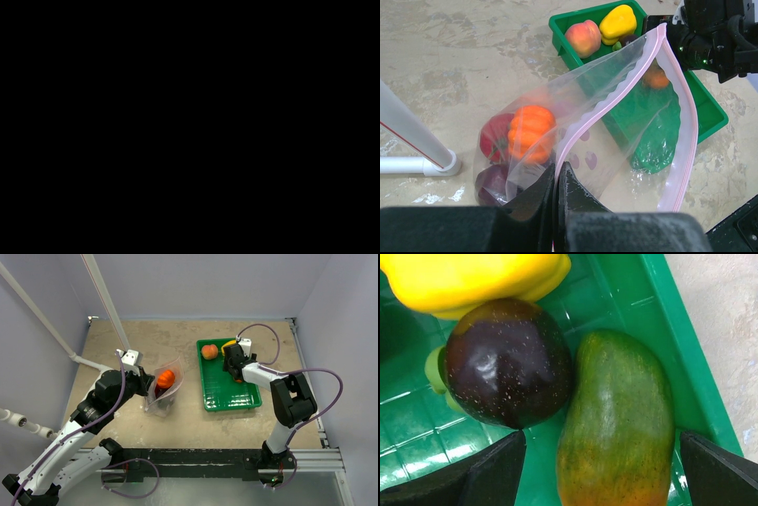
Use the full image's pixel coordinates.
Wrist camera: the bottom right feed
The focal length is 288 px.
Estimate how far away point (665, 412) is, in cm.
14.2
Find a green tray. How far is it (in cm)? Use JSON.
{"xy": [678, 362], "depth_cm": 14.0}
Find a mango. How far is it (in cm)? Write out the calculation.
Pixel: (616, 409)
Edge pixels: (561, 434), (673, 446)
Apparent size = √((673 - 561)² + (446 - 434)²) = 113 px
Physical size ≈ 5.8 cm
Distance = focal length · physical size / apparent size = 288 · 5.8 / 113 = 14.8 cm
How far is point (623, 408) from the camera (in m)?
0.136
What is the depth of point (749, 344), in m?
0.206
